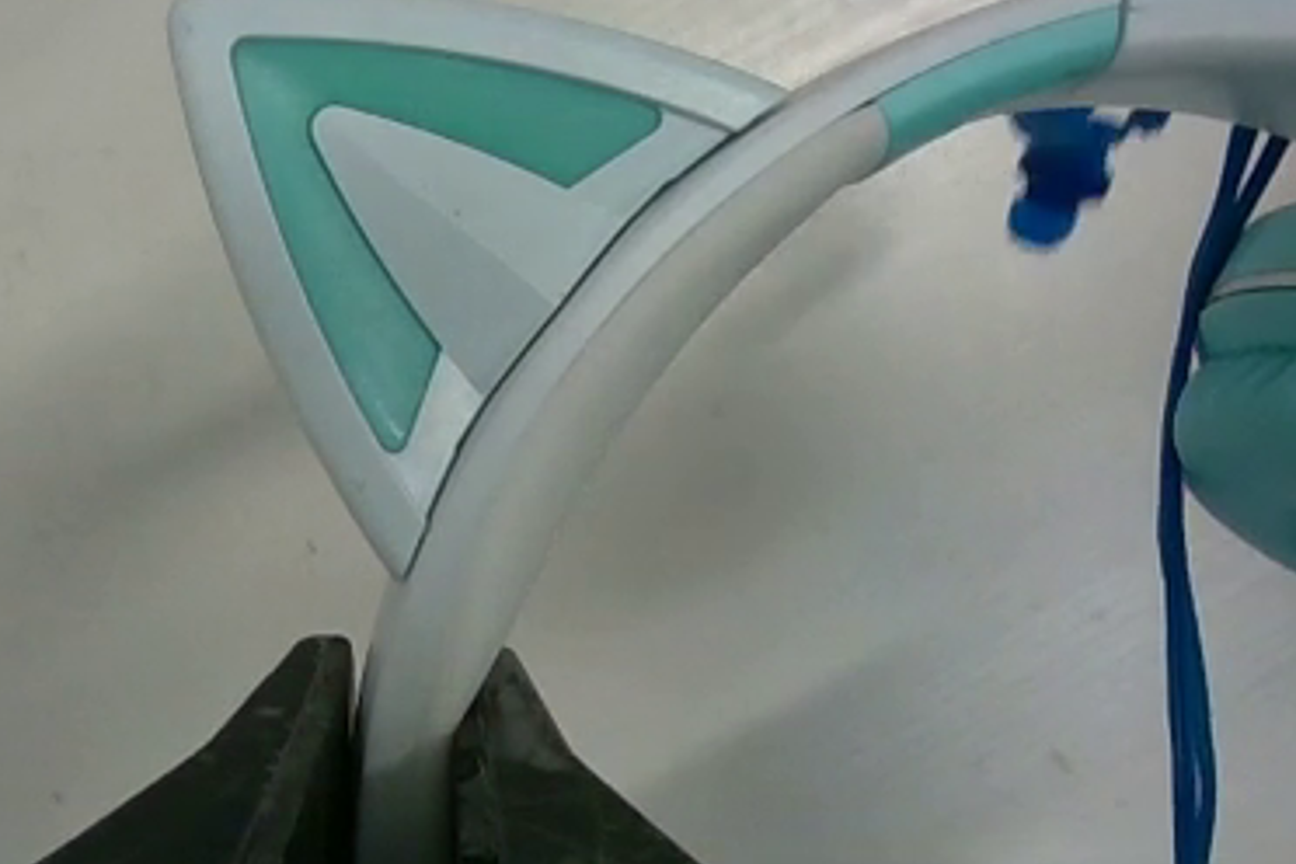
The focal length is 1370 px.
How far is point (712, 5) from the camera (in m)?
0.308
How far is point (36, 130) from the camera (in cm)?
30.7
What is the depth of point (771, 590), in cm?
32.8
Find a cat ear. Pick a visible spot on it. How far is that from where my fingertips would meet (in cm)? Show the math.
Where the fingertips would meet: pixel (401, 673), depth ~ 14.9 cm
Cat ear: pixel (419, 158), depth ~ 11.7 cm
Forward = object depth - fingertip depth = 11.7 - 14.9 = -3.2 cm
Right of the fingertips ~ 0.3 cm
Down from the fingertips ~ -4.8 cm
Distance = sqrt(forward**2 + right**2 + down**2) = sqrt((-3.2)**2 + 0.3**2 + (-4.8)**2) = 5.8 cm
